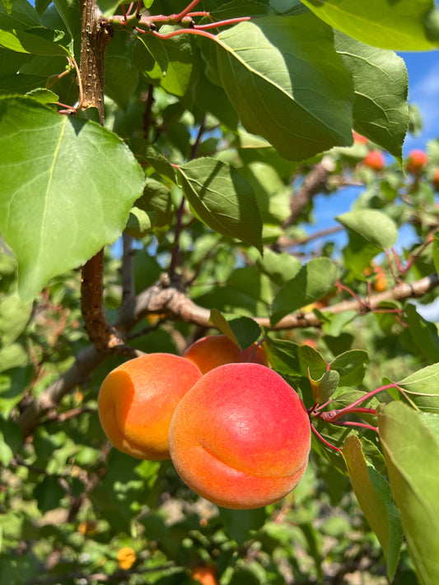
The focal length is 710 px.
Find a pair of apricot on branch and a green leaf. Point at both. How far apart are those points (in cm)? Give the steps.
Pair of apricot on branch: at (212, 421), depth ~ 24.8 cm
Green leaf: at (287, 82), depth ~ 24.0 cm
Offset across the image ~ 11.9 cm
Depth offset = 24.8 - 24.0 = 0.8 cm
Distance = sqrt(offset across the image**2 + depth offset**2) = sqrt(11.9**2 + 0.8**2) = 11.9 cm
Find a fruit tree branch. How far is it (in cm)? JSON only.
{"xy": [198, 317], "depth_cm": 37.8}
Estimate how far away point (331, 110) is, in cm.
23.7
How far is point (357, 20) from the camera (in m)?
0.22
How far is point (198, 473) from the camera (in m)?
0.25
